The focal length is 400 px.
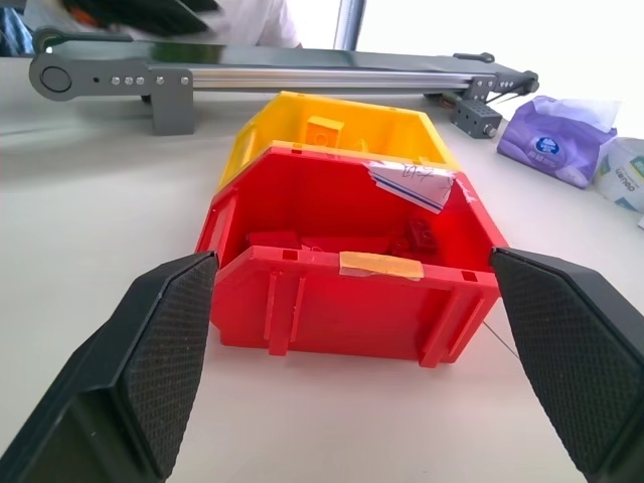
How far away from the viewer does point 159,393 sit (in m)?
0.065

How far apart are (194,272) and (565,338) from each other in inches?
2.88

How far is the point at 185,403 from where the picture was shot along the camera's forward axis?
76mm

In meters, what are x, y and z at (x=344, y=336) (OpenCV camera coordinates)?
(0.016, 0.054, 0.225)

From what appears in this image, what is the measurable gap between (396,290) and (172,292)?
147 mm

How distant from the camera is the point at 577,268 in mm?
77

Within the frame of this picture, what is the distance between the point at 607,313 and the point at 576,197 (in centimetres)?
48.5

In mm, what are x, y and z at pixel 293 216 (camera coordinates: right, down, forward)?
(-17, -17, 289)

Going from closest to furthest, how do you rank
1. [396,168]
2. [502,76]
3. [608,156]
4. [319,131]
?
[396,168], [319,131], [608,156], [502,76]

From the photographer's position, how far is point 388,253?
0.940ft

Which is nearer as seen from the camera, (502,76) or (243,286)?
(243,286)

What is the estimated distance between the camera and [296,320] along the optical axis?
0.211m

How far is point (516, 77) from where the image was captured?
2.200 ft

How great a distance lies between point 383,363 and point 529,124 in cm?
42.9

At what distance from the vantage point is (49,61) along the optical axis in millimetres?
350

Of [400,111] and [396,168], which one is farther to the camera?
[400,111]

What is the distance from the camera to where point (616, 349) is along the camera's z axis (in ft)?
0.199
